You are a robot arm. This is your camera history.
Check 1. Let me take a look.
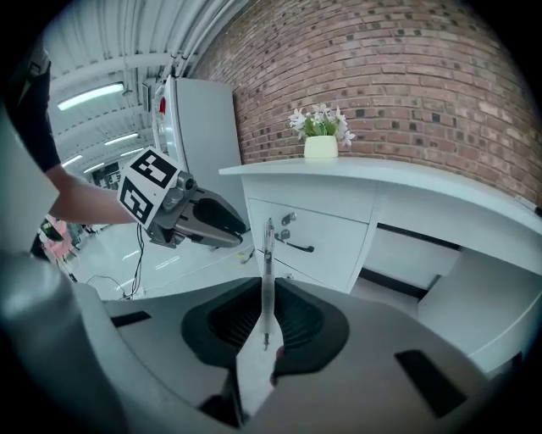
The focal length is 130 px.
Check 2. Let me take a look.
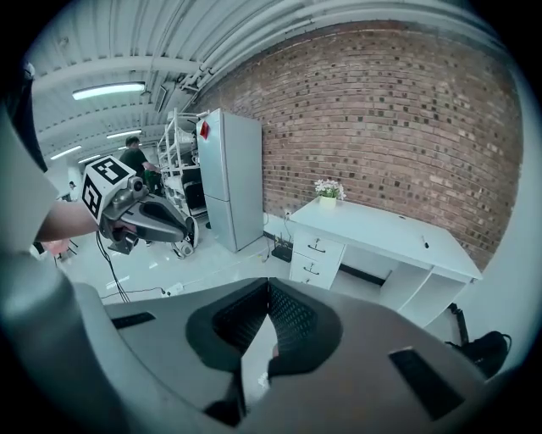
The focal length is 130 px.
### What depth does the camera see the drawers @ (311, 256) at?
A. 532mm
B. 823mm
B

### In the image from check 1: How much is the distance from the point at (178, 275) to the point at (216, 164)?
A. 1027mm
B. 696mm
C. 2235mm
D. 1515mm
A

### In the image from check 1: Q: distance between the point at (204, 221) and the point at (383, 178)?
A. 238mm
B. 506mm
A

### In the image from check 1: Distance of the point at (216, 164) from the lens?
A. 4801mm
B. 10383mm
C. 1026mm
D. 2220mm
C

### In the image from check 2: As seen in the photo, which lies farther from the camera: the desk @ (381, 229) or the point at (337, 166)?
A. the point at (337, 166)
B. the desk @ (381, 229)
A

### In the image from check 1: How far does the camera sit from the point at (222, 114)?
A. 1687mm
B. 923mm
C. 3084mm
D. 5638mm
B

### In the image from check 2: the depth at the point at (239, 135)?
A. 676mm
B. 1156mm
B

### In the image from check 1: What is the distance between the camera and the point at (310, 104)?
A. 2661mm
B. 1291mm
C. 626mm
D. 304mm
C

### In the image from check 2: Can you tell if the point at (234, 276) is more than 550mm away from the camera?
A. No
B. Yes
B

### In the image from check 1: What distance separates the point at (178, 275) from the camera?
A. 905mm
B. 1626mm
A

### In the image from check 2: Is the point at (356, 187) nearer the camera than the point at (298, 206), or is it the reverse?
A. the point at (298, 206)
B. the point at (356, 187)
B

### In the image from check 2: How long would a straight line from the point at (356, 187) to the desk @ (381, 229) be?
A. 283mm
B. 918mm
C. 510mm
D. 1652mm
C

